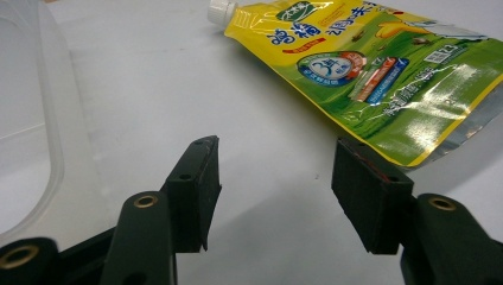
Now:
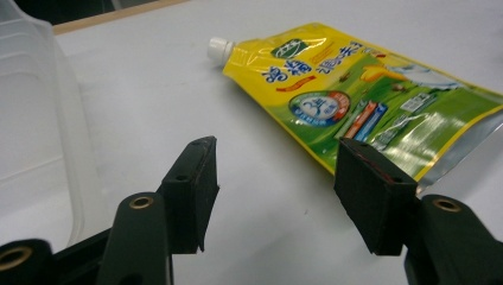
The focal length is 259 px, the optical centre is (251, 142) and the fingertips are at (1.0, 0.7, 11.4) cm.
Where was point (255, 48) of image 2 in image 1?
[259, 11]
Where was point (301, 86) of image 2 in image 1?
[309, 48]
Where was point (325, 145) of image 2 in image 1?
[338, 104]
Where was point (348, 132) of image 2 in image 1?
[363, 90]
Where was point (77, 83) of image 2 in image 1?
[68, 50]
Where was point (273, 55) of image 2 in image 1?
[279, 18]
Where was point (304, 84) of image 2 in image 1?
[313, 46]
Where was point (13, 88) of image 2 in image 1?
out of view
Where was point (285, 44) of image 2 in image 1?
[291, 7]
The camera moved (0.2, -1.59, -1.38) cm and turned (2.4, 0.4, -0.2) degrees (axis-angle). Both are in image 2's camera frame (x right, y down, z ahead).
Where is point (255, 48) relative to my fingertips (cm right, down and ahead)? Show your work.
Match in image 1: (259, 11)
Lens distortion: small
Without the rotation = (259, 11) rotated by (-2.4, -0.4, 0.2) degrees = (257, 24)
Parallax in y = 24 − 48 = -24 px
Pixels from centre = 24 − 142 = -118 px
Depth = (focal length × move down − pixels from centre × move ahead) ÷ parallax = (259 × (-1.59) − (-118) × (-1.38)) ÷ (-24) = (-411.81 − 162.84) ÷ (-24) = -574.65 ÷ (-24) = 23.9 cm
Right of the camera = (x − centre x) × depth ÷ focal length = (255 − 251) × 23.9 ÷ 259 = 0.4 cm
Down from the camera = (y − centre y) × depth ÷ focal length = (48 − 142) × 23.9 ÷ 259 = -8.7 cm
From the fingertips = (right, down, depth) − fingertips = (0.4, -8.7, 23.9) − (1.0, 0.7, 11.4) = (-0.6, -9.4, 12.5) cm
If I closed now, would that point be between the fingertips? no
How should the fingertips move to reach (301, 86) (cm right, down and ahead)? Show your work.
Match in image 1: (309, 48)
Lens distortion: small
Without the rotation = (309, 48) rotated by (-2.4, -0.4, 0.2) degrees = (307, 60)
Parallax in y = 60 − 86 = -26 px
Pixels from centre = 60 − 142 = -82 px
Depth = (focal length × move down − pixels from centre × move ahead) ÷ parallax = (259 × (-1.59) − (-82) × (-1.38)) ÷ (-26) = (-411.81 − 113.16) ÷ (-26) = -524.97 ÷ (-26) = 20.2 cm
Right of the camera = (x − centre x) × depth ÷ focal length = (301 − 251) × 20.2 ÷ 259 = 3.9 cm
Down from the camera = (y − centre y) × depth ÷ focal length = (86 − 142) × 20.2 ÷ 259 = -4.4 cm
From the fingertips = (right, down, depth) − fingertips = (3.9, -4.4, 20.2) − (1.0, 0.7, 11.4) = (2.9, -5.1, 8.8) cm
If I closed now, would that point be between the fingertips? no
